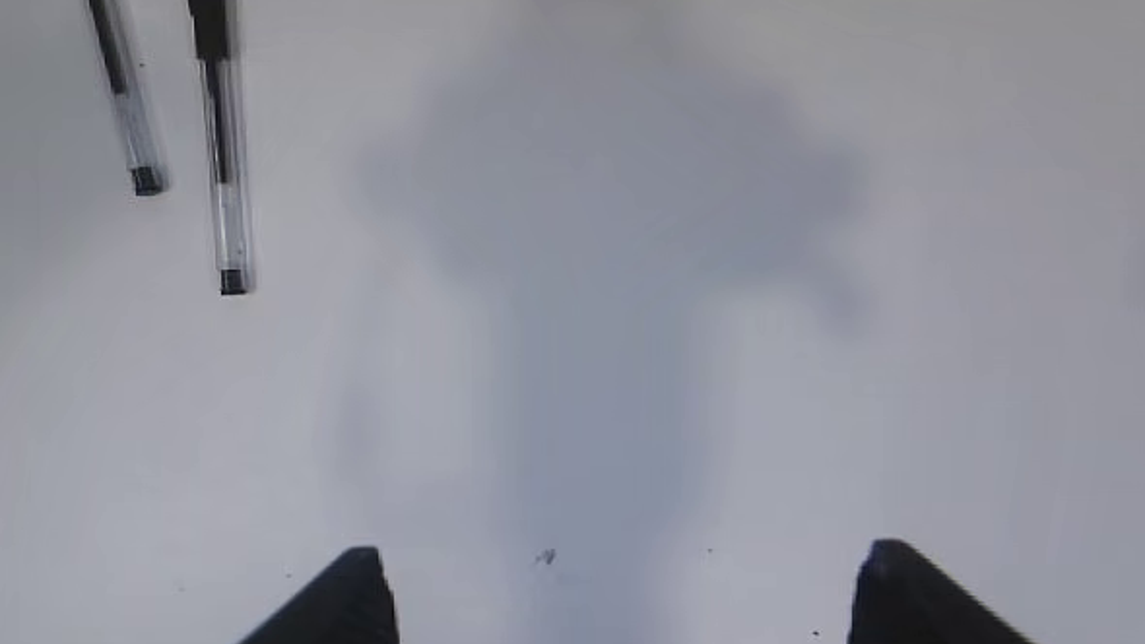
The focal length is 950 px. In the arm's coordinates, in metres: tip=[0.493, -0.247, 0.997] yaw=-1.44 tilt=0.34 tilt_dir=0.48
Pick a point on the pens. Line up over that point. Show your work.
Pens: pixel (115, 61)
Where the gripper would land: (676, 381)
Error right in the picture ≈ -0.200 m
Error up in the picture ≈ 0.111 m
Picture right, in the arm's axes = (cos(yaw), sin(yaw)) = (cos(-1.44), sin(-1.44)) = (0.130, -0.991)
Picture up, in the arm's axes = (-sin(yaw), cos(yaw)) = (0.991, 0.130)
Move = error right × picture right + error up × picture up = -0.200 × (0.130, -0.991) + 0.111 × (0.991, 0.130) = (0.084, 0.213) m
Goal = tip + move = (0.493, -0.247) + (0.084, 0.213) = (0.577, -0.034) m
Length of the move = √(0.084² + 0.213²) = 0.229 m
Already lined up (within 0.02 m)? 0.229 ≥ 0.02, so no
